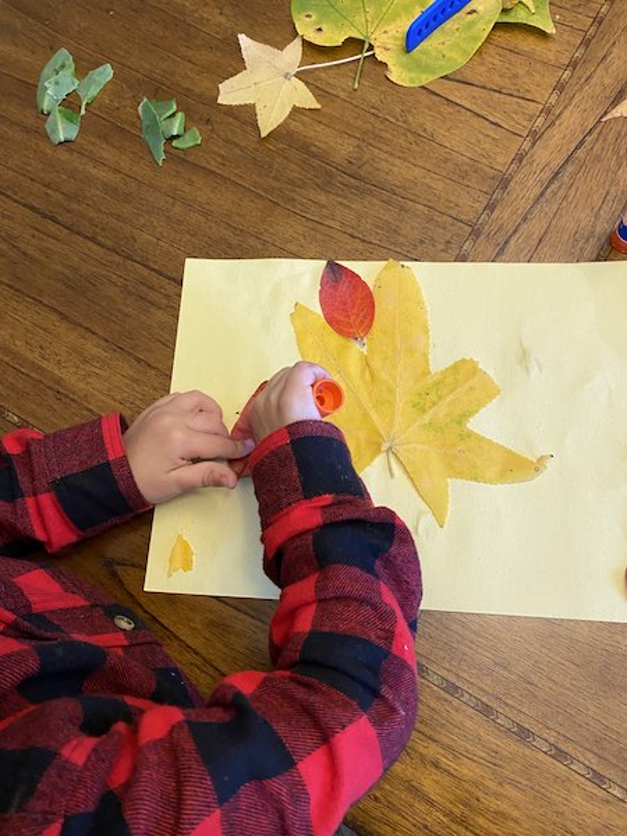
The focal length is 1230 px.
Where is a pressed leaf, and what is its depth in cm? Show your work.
Position in the image: (411, 396)
Edges: (305, 307), (489, 482)
Size in pixels = sqrt((489 - 305)^2 + (482 - 307)^2) = 254 px
Actual size: about 16.8 cm
Depth = focal length * actual size / size in pixels = 1230 * 16.8 / 254 = 81.4 cm
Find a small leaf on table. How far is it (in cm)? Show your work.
Position in the image: (268, 82)
Edges: (262, 43), (273, 128)
Size in pixels = sqrt((273 - 262)^2 + (128 - 43)^2) = 86 px
Actual size: about 6.2 cm
Depth = focal length * actual size / size in pixels = 1230 * 6.2 / 86 = 88.7 cm
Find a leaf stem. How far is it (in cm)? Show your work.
Position in the image: (339, 60)
Edges: (294, 71), (374, 52)
Size in pixels = sqrt((374 - 294)^2 + (71 - 52)^2) = 82 px
Actual size: about 5.9 cm
Depth = focal length * actual size / size in pixels = 1230 * 5.9 / 82 = 88.5 cm
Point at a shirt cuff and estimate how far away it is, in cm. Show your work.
Position in the image: (91, 477)
Edges: (87, 422), (96, 532)
Size in pixels = sqrt((96 - 87)^2 + (532 - 422)^2) = 110 px
Actual size: about 7.3 cm
Depth = focal length * actual size / size in pixels = 1230 * 7.3 / 110 = 81.6 cm
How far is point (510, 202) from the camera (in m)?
0.846
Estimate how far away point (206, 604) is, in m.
0.793
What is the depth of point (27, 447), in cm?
81.9
